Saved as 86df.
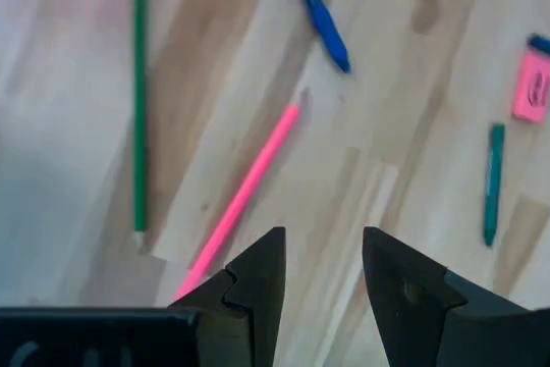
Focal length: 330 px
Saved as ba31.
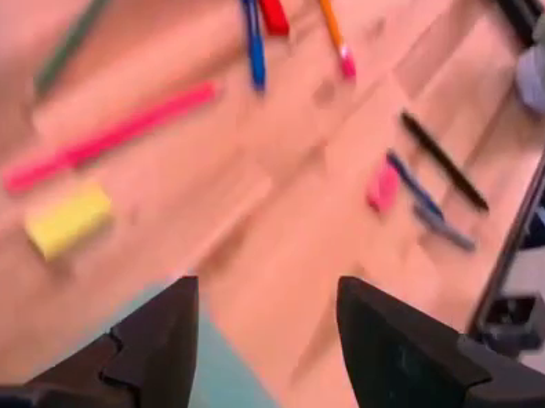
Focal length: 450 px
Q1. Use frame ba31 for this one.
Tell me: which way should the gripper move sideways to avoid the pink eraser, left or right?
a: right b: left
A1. b

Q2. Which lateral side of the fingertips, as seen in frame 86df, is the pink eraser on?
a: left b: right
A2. b

